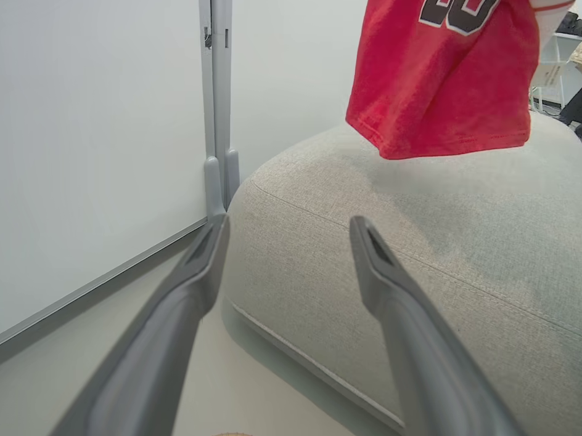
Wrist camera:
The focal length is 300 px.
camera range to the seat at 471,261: 0.314m
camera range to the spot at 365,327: 0.351m
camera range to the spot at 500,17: 0.267m
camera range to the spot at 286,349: 0.477m
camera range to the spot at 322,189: 0.393m
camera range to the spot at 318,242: 0.364m
